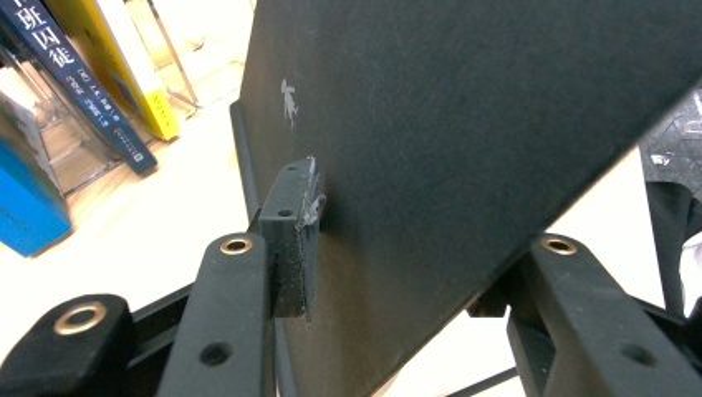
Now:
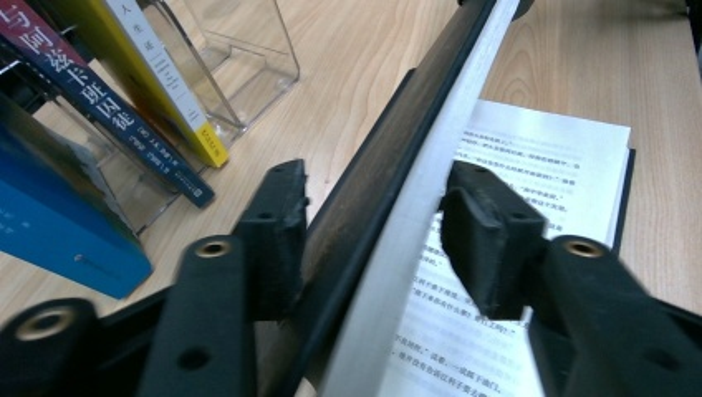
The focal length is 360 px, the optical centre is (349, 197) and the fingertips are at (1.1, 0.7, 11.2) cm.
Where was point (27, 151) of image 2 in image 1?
out of view
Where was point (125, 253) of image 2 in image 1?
[48, 211]
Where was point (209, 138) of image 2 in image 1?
[160, 106]
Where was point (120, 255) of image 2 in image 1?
[42, 212]
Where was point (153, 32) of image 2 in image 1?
out of view
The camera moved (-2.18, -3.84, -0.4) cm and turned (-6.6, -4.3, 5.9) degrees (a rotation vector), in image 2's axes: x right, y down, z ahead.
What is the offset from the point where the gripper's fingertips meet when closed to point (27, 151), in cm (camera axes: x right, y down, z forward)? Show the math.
Same point in image 1: out of view, so can't triangulate
Depth: about 21.6 cm
Right of the camera: about -19.6 cm
Down from the camera: about -2.8 cm
Offset = (right, down, depth) - fingertips = (-19.6, -2.8, 21.6) - (1.1, 0.7, 11.2) = (-20.7, -3.5, 10.4) cm
Is that point where the fingertips would close? no
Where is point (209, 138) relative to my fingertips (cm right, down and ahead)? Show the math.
Same point in image 1: (160, 106)
Lens distortion: small
With the camera's turn undone = (160, 106) rotated by (6.6, 4.3, -5.9) degrees = (177, 84)
Disparity in y = 84 - 138 = -54 px
Pixels from centre = 84 - 197 = -113 px
Depth = (focal length * move down - pixels from centre * move ahead) / disparity = (360 * (-3.84) - (-113) * (-0.4)) / (-54) = (-1382.4 - 45.2) / (-54) = -1427.6 / (-54) = 26.4 cm
Right of the camera = (x - centre x) * depth / focal length = (209 - 349) * 26.4 / 360 = -10.3 cm
Down from the camera = (y - centre y) * depth / focal length = (138 - 197) * 26.4 / 360 = -4.3 cm
Offset = (right, down, depth) - fingertips = (-10.3, -4.3, 26.4) - (1.1, 0.7, 11.2) = (-11.4, -5.0, 15.2) cm
Is that point where the fingertips would close? no
